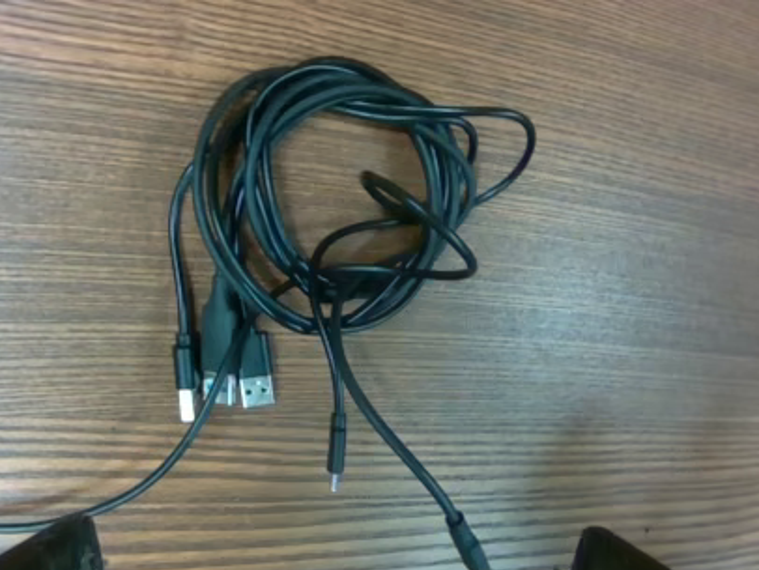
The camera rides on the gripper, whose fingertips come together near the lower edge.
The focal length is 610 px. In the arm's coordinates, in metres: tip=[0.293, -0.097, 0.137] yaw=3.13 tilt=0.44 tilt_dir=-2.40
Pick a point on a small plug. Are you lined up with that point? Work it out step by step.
Small plug: pixel (255, 372)
Spot straight below the gripper: (223, 373)
Error right in the picture ≈ 0.013 m
Error up in the picture ≈ -0.003 m
Picture right, in the arm's axes = (cos(yaw), sin(yaw)) = (cos(3.13), sin(3.13)) = (-1.000, 0.012)
Picture up, in the arm's axes = (-sin(yaw), cos(yaw)) = (-0.012, -1.000)
Move = error right × picture right + error up × picture up = 0.013 × (-1.000, 0.012) + (-0.003) × (-0.012, -1.000) = (-0.013, 0.003) m
New position = tip + move = (0.293, -0.097) + (-0.013, 0.003) = (0.280, -0.094) m
Distance to move = √((-0.013)² + 0.003²) = 0.013 m
Lined up (within 0.02 m)? 0.013 < 0.02, so yes
